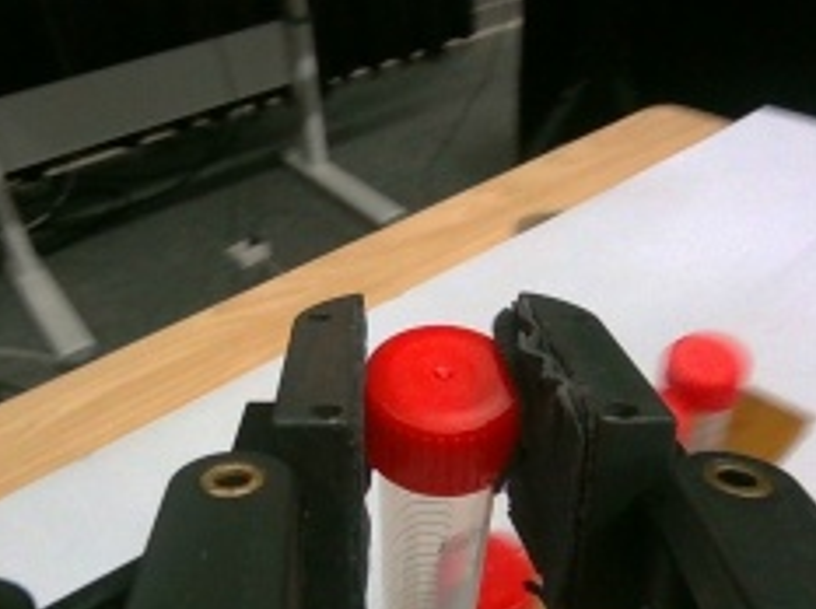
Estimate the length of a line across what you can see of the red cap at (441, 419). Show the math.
Real size ≈ 2.0 cm
Edge pixels: (441, 327), (441, 495)
Size in the image = 495 - 327 = 168 px
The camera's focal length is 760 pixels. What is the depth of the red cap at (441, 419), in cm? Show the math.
Distance = focal length × real size / size in the image = 760 × 2.0 / 168 = 9.0 cm
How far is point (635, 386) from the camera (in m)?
0.08
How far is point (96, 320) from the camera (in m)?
1.55
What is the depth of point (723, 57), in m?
1.26
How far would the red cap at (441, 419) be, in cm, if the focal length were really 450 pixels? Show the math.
Distance = focal length × real size / size in the image = 450 × 2.0 / 168 = 5.4 cm
